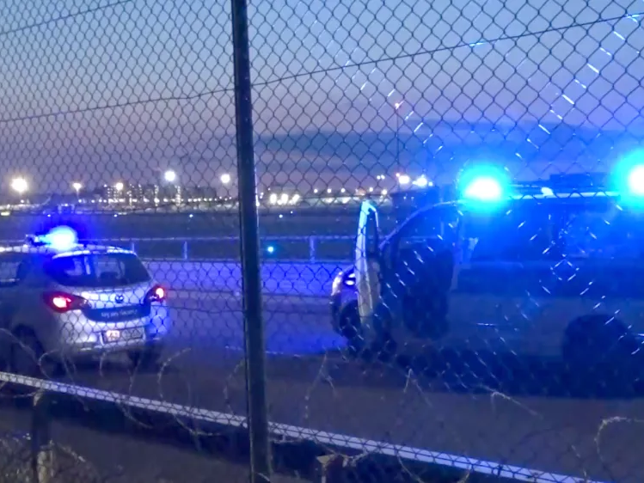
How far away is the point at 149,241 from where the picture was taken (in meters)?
7.71

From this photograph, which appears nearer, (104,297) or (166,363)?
(166,363)

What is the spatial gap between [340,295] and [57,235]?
11.5 ft

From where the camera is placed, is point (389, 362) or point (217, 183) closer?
point (217, 183)

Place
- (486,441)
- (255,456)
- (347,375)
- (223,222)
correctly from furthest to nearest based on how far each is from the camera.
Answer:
(347,375)
(486,441)
(223,222)
(255,456)

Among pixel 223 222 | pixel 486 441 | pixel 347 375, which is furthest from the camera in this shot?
pixel 347 375

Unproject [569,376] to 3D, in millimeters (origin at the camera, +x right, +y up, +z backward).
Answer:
(1961, -1073, -6945)

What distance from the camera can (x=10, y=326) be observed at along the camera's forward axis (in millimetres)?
8697

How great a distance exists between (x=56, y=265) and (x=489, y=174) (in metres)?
5.86

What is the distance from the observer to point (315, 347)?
9395mm

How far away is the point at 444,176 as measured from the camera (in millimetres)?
3116

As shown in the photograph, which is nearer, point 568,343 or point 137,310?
point 568,343

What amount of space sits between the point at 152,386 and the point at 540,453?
2979mm

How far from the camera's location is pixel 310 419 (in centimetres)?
625

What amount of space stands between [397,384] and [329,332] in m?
3.30

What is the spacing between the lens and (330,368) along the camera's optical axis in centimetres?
802

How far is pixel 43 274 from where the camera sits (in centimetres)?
863

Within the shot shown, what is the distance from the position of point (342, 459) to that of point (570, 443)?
3.10 metres

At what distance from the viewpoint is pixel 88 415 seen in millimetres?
4450

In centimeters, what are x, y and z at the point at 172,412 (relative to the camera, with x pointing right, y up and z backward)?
(-68, -77, -402)

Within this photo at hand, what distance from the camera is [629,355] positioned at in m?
6.37

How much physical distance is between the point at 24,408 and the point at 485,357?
3.58 metres

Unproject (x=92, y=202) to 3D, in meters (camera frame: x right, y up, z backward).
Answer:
(-1.14, 0.19, -4.41)
